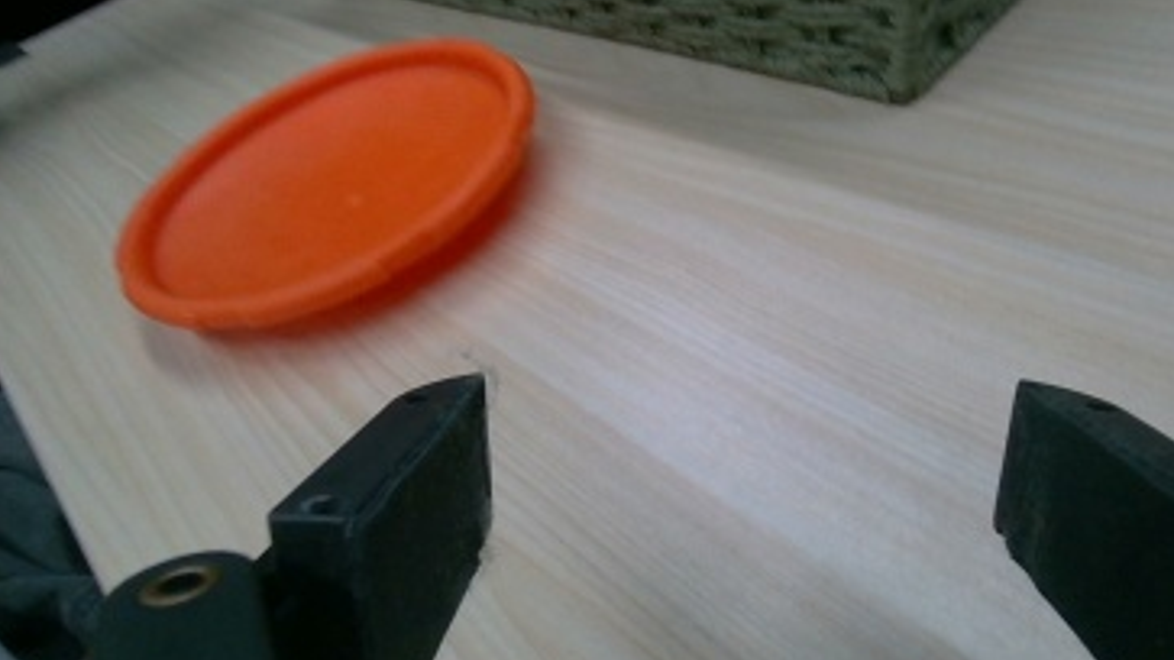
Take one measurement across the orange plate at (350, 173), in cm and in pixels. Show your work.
Physical span ~ 14.4 cm
Edges: (124, 288), (529, 86)
Span in the image = sqrt((529 - 124)**2 + (288 - 86)**2) = 453 px
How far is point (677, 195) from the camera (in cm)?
22.3
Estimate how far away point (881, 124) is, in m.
0.223
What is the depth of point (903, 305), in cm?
17.5
